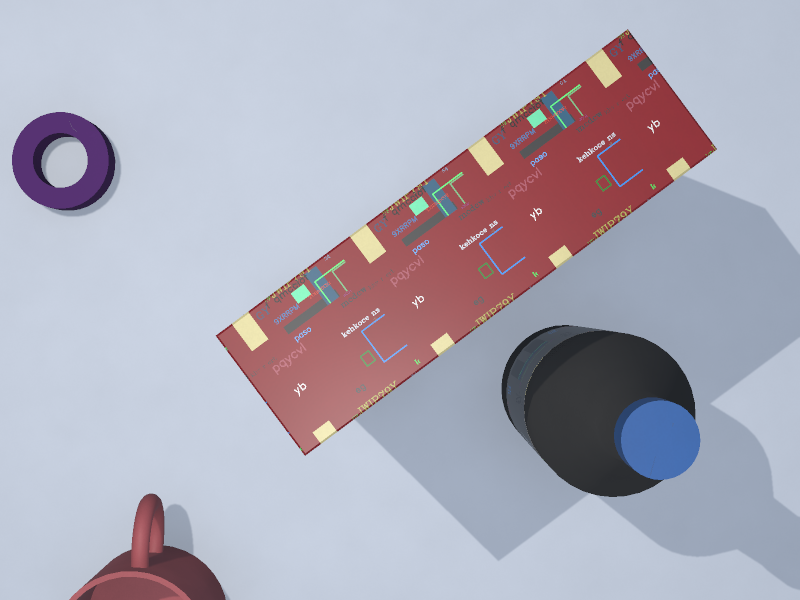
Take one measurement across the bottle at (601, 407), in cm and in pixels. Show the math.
Real size ≈ 7.4 cm
Edges: (544, 460), (664, 350)
Size in the image = √((664 - 544)² + (460 - 350)²) = 163 px
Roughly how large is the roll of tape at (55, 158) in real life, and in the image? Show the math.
Real size ≈ 5.9 cm
Edges: (14, 145), (112, 177)
Size in the image = √((112 - 14)² + (177 - 145)²) = 103 px
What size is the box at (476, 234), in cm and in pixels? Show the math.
Real size ≈ 20.1 cm
Edges: (260, 395), (672, 89)
Size in the image = √((672 - 260)² + (395 - 89)²) = 513 px
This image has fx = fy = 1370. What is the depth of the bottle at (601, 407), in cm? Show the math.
Depth = focal length × real size / size in the image = 1370 × 7.4 / 163 = 62.2 cm
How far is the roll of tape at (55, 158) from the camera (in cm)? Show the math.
Depth = focal length × real size / size in the image = 1370 × 5.9 / 103 = 78.5 cm
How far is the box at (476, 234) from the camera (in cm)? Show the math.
Depth = focal length × real size / size in the image = 1370 × 20.1 / 513 = 53.7 cm
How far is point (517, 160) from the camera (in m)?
0.538
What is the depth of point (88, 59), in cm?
82.0
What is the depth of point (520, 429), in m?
0.729
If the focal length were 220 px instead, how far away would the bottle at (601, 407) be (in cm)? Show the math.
Depth = focal length × real size / size in the image = 220 × 7.4 / 163 = 10.0 cm
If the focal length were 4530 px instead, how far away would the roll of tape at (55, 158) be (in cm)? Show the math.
Depth = focal length × real size / size in the image = 4530 × 5.9 / 103 = 259.5 cm
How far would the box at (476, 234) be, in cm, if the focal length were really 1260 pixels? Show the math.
Depth = focal length × real size / size in the image = 1260 × 20.1 / 513 = 49.4 cm
